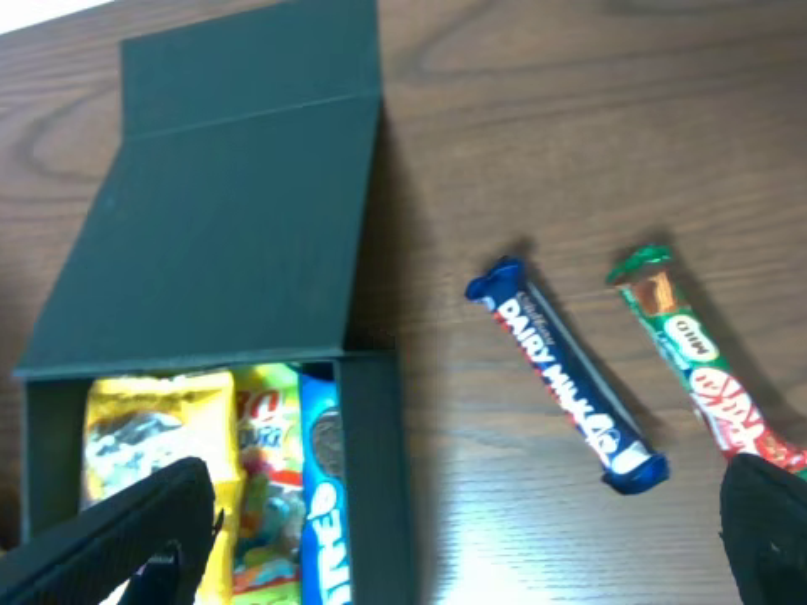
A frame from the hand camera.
TCP approach distance the green-wrapped chocolate bar at <641, 278>: 7.6 inches
gripper lateral delta to the green-wrapped chocolate bar at <641, 278>: right: 3.7 inches
